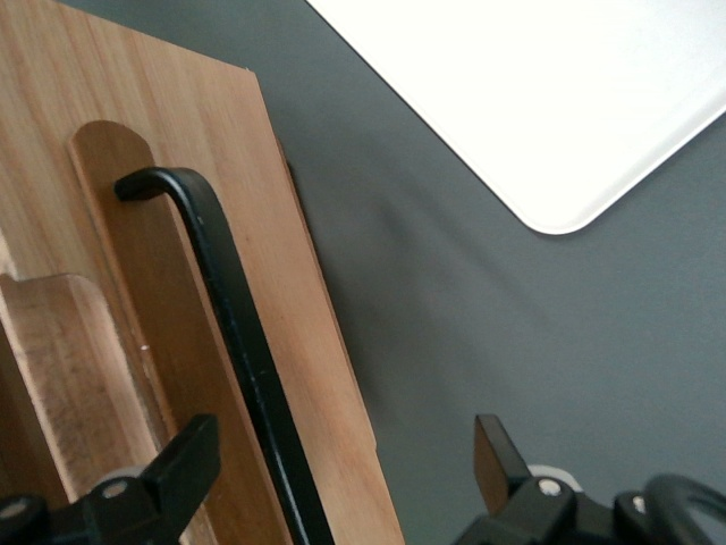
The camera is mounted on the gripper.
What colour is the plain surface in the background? Grey
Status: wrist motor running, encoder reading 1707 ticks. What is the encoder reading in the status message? 1707 ticks
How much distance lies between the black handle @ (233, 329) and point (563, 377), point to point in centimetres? 31.3 cm
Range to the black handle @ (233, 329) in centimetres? 15.1 cm
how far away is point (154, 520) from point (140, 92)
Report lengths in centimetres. 17.4 cm
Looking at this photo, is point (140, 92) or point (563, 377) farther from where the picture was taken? point (563, 377)
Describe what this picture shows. A wooden object with a long curved bar attached sits on a grey surface near a white flat item with a rounded corner, with parts of a gripper along the bottom edge.
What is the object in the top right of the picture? A flat white panel or tray
